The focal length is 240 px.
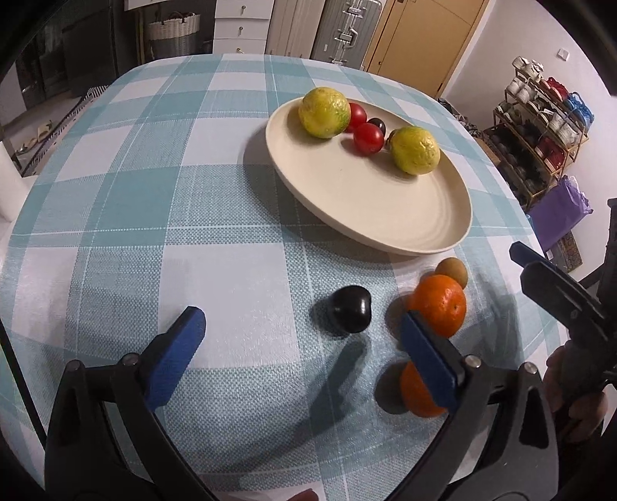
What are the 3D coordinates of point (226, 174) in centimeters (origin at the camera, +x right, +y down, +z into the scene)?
(-6.5, -5.8, 19.1)

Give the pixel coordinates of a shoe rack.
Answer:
[540,127]

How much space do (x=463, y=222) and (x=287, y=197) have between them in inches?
6.71

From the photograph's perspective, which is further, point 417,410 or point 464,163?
point 464,163

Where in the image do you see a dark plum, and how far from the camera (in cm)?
[350, 303], 13.1 cm

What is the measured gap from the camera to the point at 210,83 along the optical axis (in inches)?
11.06

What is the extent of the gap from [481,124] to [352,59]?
4.847ft

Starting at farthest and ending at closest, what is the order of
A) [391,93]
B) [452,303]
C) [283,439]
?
[391,93], [452,303], [283,439]

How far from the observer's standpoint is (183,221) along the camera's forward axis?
0.526 feet

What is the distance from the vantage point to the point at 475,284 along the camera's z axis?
0.191 m

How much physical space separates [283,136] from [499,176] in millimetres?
462

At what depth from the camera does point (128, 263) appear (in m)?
0.133

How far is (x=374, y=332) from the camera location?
0.489 ft

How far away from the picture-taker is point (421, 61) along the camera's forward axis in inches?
68.33

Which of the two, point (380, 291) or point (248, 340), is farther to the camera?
point (380, 291)

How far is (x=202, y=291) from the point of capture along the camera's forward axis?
0.139m

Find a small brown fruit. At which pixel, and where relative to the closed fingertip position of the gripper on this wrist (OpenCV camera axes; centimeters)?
(453,271), offset (11.8, -1.2, 2.7)

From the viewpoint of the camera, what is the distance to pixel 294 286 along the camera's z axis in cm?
15.4

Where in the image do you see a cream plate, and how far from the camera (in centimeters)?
(370, 204), 20.1 centimeters

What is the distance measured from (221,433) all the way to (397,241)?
0.185m

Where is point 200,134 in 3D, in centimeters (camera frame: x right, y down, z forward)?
(-10.7, -11.2, 21.3)
